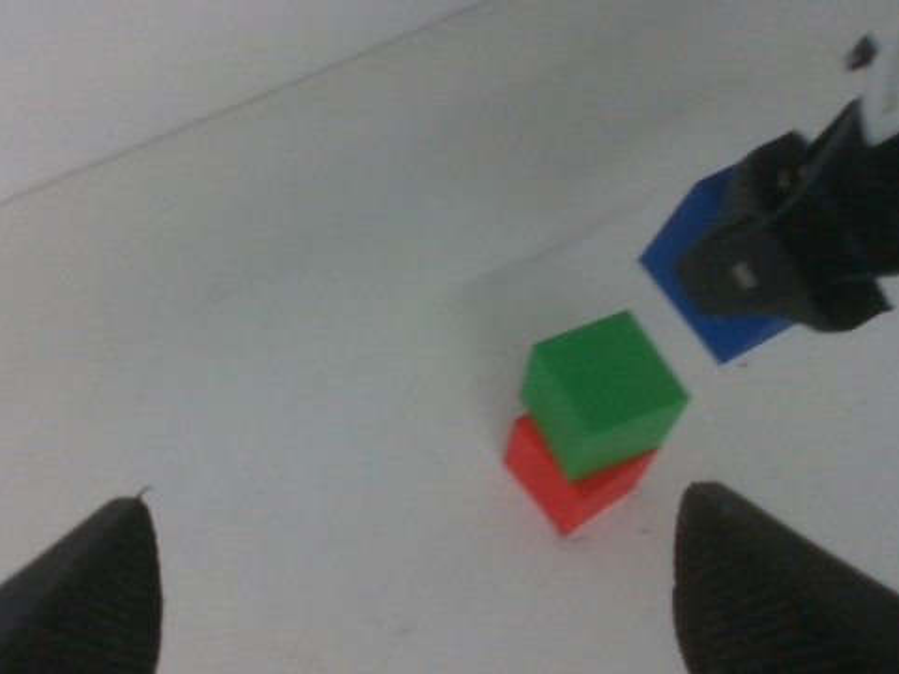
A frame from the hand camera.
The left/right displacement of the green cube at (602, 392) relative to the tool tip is 0.090 metres to the right.
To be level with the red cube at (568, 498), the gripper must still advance 0.257 metres.
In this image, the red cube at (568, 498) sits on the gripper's right.
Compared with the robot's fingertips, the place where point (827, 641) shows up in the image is lower.
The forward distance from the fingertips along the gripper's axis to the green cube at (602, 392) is 0.236 metres.
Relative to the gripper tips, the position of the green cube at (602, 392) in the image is higher.
